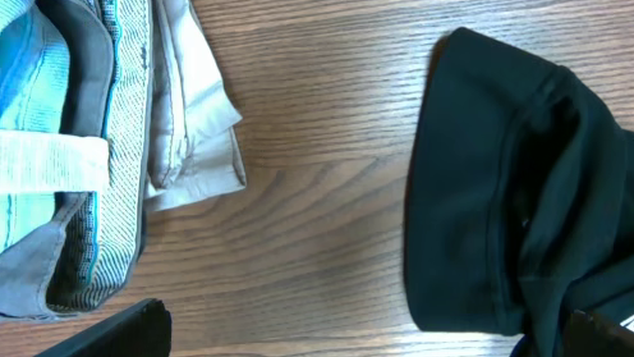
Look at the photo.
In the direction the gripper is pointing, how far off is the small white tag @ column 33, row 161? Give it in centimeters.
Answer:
9.4 cm
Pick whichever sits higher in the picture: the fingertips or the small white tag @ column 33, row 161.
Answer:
the small white tag @ column 33, row 161
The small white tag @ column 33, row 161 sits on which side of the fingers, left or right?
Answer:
left
